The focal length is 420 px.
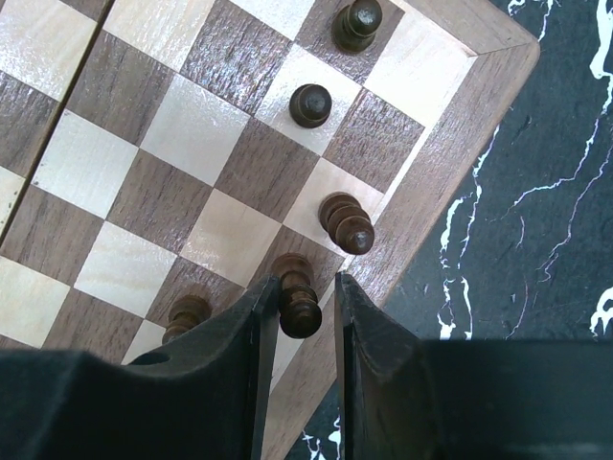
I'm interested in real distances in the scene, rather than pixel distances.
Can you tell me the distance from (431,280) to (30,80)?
0.184 m

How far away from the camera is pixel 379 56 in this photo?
0.154 metres

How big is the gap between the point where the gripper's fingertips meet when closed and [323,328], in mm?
37

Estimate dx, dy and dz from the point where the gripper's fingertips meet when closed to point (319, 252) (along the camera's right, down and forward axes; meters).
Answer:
(0.006, -0.010, 0.020)

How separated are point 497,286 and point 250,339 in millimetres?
155

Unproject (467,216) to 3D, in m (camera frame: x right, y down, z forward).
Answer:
(0.078, -0.007, 0.196)

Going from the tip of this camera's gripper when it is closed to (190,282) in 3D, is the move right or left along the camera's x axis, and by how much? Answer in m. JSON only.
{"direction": "left", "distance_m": 0.046}

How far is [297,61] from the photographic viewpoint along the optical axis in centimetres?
15.2

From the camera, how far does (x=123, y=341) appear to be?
0.172 metres

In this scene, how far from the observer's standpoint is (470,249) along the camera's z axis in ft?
0.658

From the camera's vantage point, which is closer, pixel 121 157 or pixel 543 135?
pixel 121 157

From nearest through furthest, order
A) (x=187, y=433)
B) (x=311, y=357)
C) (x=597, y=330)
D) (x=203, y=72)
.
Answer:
1. (x=187, y=433)
2. (x=203, y=72)
3. (x=311, y=357)
4. (x=597, y=330)

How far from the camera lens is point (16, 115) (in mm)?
150

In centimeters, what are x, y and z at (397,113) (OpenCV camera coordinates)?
(3.5, -4.5, 15.9)

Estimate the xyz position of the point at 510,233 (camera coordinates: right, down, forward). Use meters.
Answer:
(0.101, 0.002, 0.200)

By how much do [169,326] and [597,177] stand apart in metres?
0.209

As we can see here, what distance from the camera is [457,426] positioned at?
0.099ft

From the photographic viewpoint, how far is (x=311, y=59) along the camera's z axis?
0.152 meters

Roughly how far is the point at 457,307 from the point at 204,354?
161 millimetres

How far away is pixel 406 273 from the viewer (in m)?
0.201

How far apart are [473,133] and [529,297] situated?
99 millimetres

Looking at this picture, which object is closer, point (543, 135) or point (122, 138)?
point (122, 138)

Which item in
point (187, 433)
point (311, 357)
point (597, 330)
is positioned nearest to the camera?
point (187, 433)

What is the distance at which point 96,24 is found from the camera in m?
0.145

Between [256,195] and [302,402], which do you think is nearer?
[256,195]

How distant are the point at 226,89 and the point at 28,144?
2.88 inches

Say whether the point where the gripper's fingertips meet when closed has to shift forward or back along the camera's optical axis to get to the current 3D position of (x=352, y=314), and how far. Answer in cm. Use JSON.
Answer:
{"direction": "back", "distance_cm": 4.7}
